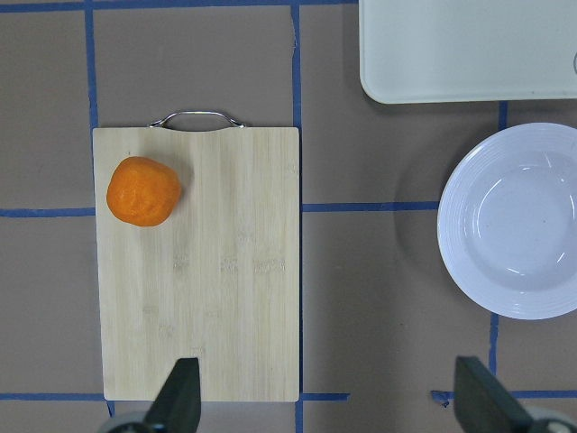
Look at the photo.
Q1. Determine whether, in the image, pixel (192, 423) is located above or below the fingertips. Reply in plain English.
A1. Pixel (192, 423) appears below the fingertips in the image.

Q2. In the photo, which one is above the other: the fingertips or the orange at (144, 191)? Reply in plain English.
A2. The orange at (144, 191) appears above the fingertips in the photo.

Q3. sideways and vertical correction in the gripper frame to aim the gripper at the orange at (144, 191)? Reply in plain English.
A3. To center the orange at (144, 191) on the tool axis, the gripper moves 16.3 centimeters to the left and 5.4 centimeters up.

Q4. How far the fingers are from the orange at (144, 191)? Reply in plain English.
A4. The orange at (144, 191) is located 32.0 centimeters from the end effector's fingertips.

